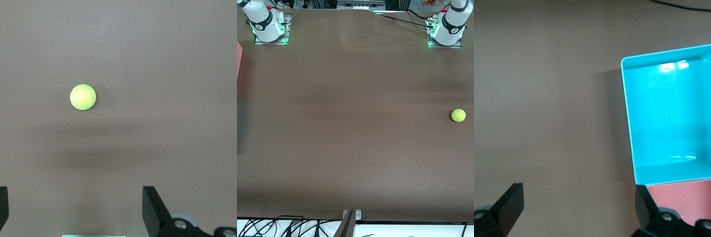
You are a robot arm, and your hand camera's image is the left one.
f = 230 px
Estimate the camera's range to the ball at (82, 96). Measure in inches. 22.4
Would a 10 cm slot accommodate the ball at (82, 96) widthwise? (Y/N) Y
